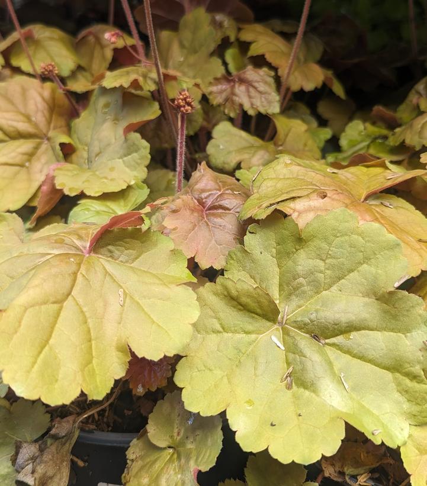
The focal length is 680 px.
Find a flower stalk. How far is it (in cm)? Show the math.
Position in the image: (183, 112)
Opposite edges: (178, 191), (184, 89)
Apparent size = sqrt((184 - 178)^2 + (191 - 89)^2) = 102 px
Actual size: about 6.1 cm
Depth = focal length * actual size / apparent size = 680 * 6.1 / 102 = 40.7 cm
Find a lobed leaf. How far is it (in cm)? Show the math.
Position in the image: (108, 144)
Opposite edges: (72, 195), (134, 95)
Apparent size = sqrt((134 - 72)^2 + (195 - 95)^2) = 118 px
Actual size: about 7.9 cm
Depth = focal length * actual size / apparent size = 680 * 7.9 / 118 = 45.5 cm
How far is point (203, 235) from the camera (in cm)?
38.5
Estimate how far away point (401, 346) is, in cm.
34.6
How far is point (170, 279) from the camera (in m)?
0.357
